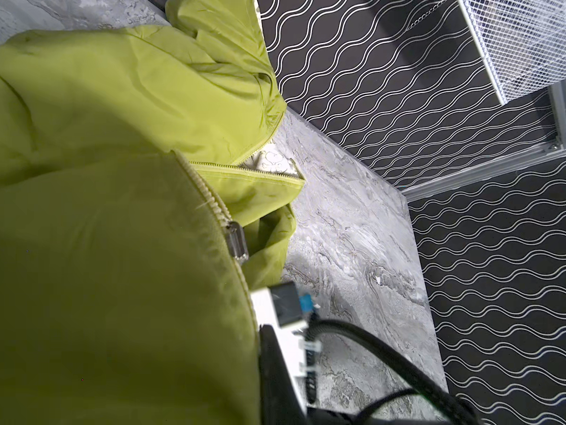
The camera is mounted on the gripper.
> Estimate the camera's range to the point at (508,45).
326 millimetres
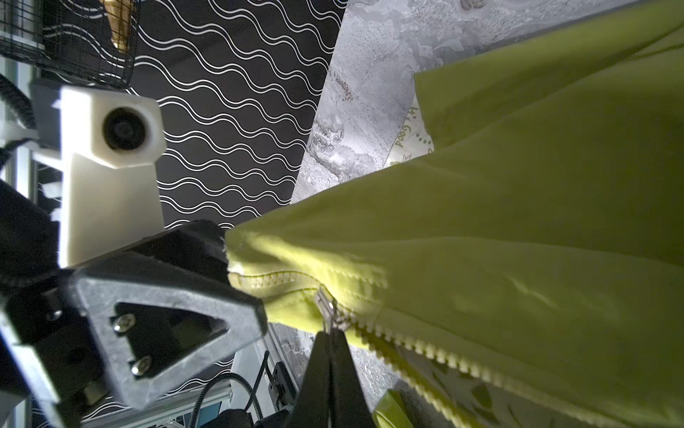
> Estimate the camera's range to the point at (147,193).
141 millimetres
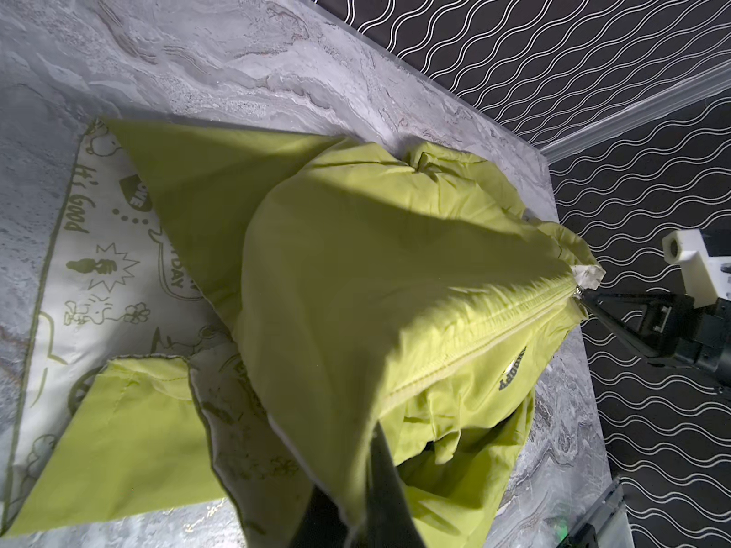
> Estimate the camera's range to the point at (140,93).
239 millimetres
